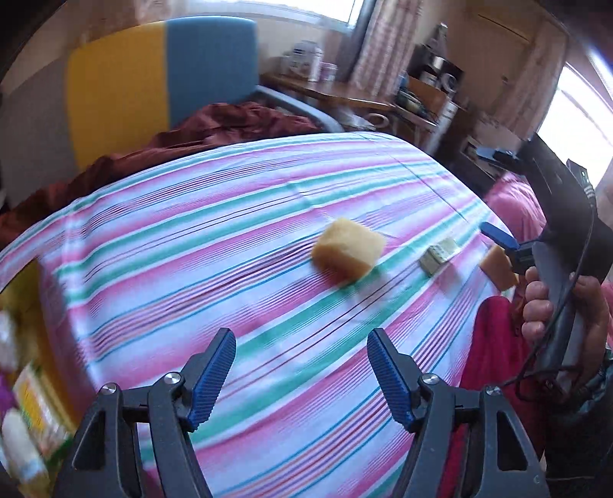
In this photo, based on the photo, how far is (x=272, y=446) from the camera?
0.141 m

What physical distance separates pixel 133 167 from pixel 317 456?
1.526ft

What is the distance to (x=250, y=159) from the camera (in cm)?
36.7

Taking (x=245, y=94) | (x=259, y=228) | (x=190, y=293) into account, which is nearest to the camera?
(x=190, y=293)

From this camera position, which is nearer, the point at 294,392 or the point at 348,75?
the point at 294,392

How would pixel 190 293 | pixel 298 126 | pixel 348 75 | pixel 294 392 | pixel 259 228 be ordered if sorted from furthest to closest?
1. pixel 348 75
2. pixel 298 126
3. pixel 259 228
4. pixel 190 293
5. pixel 294 392

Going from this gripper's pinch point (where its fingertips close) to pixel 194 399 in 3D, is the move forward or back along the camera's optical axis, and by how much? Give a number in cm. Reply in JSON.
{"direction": "back", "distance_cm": 6.7}

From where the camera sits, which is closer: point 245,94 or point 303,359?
point 303,359

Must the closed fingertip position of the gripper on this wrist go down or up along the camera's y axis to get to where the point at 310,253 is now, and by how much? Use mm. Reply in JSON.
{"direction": "up", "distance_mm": 51}

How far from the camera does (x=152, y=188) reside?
282 mm

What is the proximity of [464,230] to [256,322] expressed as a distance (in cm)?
42.4

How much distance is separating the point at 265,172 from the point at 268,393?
31.2cm

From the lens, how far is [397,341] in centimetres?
21.7

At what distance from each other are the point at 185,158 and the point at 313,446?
17.32 inches

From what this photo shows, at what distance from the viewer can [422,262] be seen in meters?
0.285

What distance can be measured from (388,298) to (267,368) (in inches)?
5.87

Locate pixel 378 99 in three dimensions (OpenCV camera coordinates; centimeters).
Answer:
(42.9, -93.5, 101.9)

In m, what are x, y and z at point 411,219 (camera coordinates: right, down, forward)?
(0.181, -0.079, 0.354)

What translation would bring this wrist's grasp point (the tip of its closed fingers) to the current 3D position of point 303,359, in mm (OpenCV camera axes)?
(1, 44, 61)

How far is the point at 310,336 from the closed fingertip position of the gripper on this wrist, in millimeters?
81

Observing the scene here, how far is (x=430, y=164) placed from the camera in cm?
56.0

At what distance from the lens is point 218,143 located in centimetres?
40.4

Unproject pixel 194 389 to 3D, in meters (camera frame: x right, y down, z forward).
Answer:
(-0.036, 0.041, 0.066)

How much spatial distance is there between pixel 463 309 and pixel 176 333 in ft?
1.103

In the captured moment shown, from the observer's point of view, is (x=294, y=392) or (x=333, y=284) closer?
(x=294, y=392)

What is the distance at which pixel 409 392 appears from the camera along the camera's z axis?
0.067 m

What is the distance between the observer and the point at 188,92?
1.942 ft
